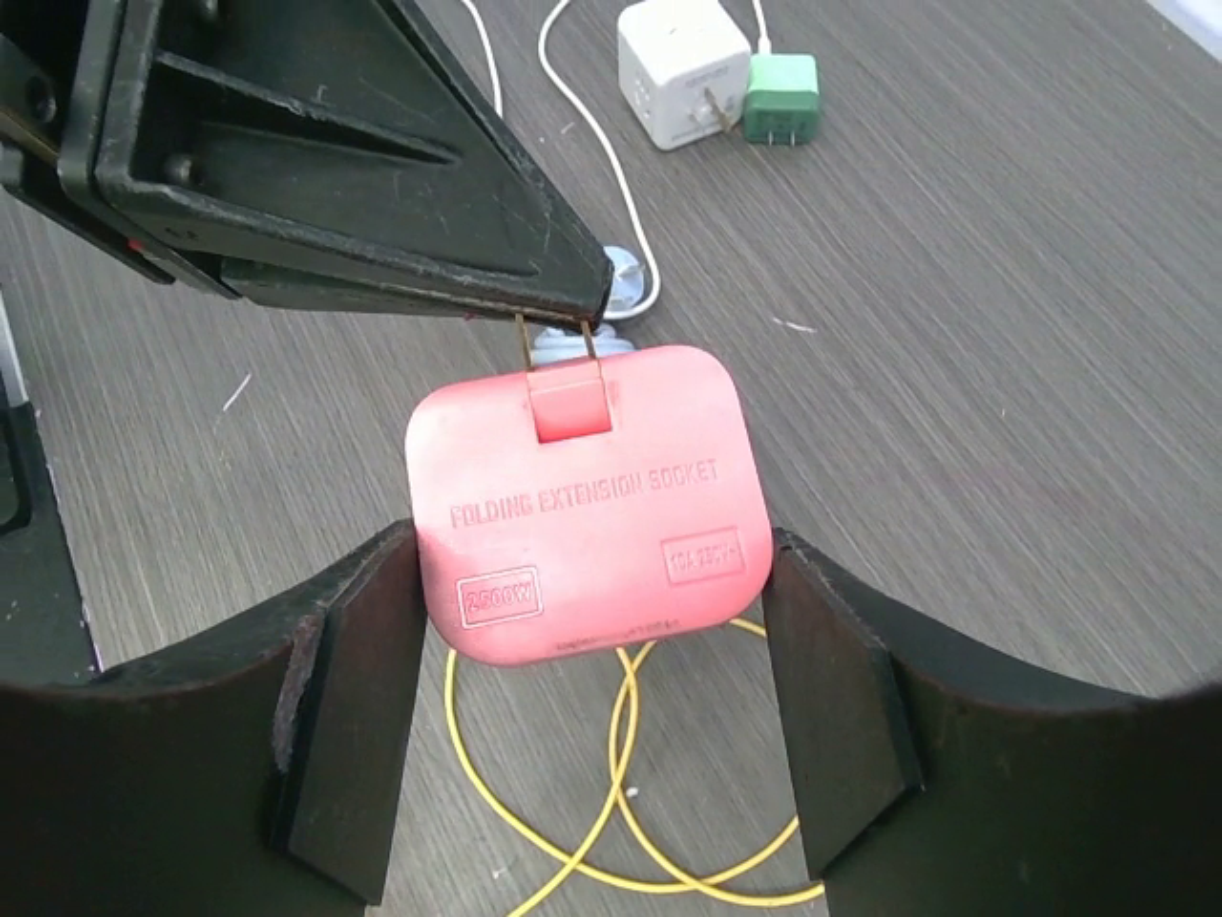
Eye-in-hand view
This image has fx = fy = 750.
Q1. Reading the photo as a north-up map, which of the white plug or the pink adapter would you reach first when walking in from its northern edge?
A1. the white plug

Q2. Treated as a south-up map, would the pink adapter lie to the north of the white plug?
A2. yes

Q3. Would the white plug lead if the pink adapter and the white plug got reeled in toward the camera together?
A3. no

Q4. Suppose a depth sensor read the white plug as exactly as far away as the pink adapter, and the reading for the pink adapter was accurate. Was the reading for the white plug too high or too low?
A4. too low

